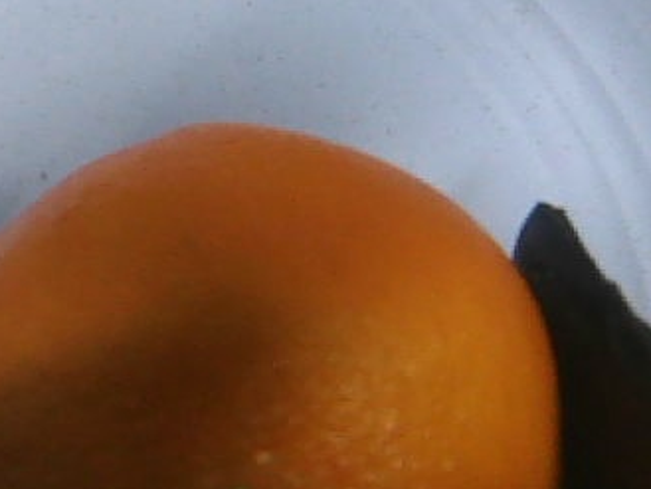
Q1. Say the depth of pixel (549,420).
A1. 0.099 meters

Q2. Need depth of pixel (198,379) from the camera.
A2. 0.083 meters

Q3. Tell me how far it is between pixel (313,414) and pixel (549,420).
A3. 0.028 meters

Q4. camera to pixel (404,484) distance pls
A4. 0.083 meters

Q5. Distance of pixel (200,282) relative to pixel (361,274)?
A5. 0.015 meters

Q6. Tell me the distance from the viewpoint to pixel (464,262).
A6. 0.098 meters

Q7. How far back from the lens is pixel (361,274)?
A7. 0.090 meters

